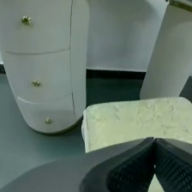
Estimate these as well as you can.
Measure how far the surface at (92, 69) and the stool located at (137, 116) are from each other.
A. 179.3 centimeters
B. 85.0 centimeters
B
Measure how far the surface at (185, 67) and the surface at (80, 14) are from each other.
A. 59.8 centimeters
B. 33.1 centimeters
A
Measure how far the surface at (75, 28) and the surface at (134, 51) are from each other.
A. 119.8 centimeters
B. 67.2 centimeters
B
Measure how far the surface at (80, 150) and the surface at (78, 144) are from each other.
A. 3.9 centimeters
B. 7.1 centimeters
A
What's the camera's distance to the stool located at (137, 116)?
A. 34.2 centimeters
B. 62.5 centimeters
A
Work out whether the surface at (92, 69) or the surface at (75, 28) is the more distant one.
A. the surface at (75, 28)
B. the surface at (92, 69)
B
